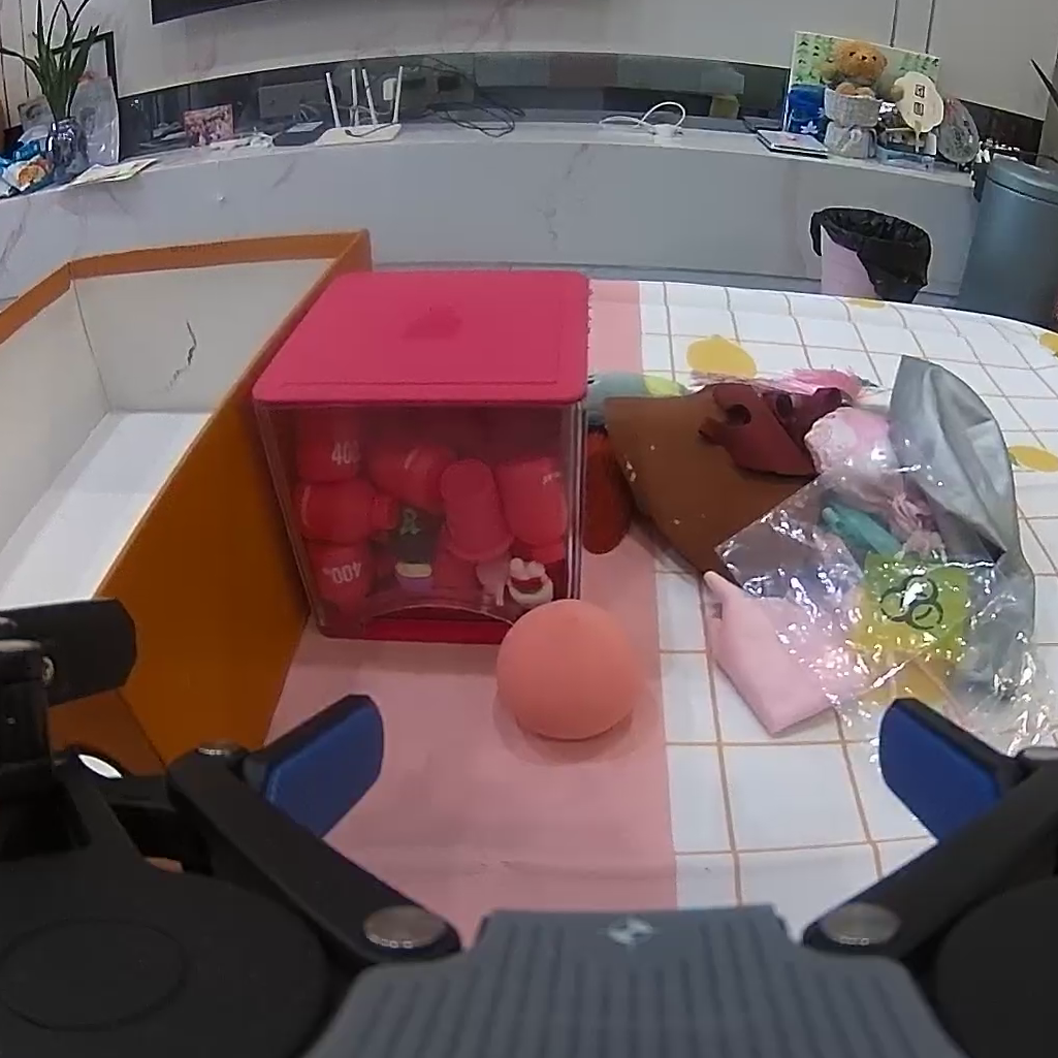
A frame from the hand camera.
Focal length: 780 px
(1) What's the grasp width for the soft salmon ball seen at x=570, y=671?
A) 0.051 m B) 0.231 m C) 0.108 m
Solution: A)
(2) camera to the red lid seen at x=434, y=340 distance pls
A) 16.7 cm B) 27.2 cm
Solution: B)
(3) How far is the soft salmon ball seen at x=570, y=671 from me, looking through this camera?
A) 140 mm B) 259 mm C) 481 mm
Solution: B)
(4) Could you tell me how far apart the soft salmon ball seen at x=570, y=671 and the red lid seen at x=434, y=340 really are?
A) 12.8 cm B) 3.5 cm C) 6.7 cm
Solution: A)
